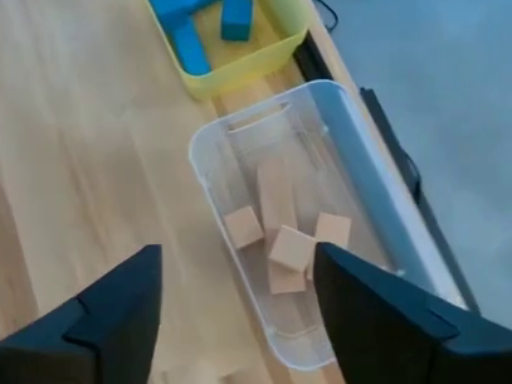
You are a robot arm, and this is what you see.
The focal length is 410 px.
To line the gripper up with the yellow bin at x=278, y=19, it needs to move 0.07 m to the right.
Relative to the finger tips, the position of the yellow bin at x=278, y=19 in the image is higher.
